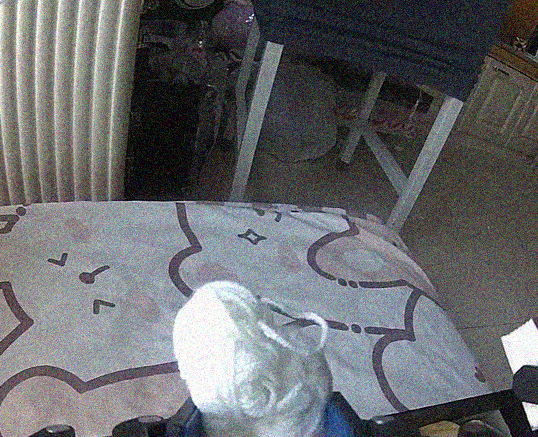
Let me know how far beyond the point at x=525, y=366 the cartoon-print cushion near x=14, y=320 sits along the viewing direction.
19.4 cm.

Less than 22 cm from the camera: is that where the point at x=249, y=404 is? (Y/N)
Y.

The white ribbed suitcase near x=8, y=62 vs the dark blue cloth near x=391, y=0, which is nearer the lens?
The white ribbed suitcase.

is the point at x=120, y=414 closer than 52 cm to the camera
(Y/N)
Y.

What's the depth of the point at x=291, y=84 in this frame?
109.2 cm.

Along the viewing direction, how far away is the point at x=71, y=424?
29.2 cm.

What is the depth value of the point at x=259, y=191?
100.0 cm.

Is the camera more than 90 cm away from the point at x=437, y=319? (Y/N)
N.

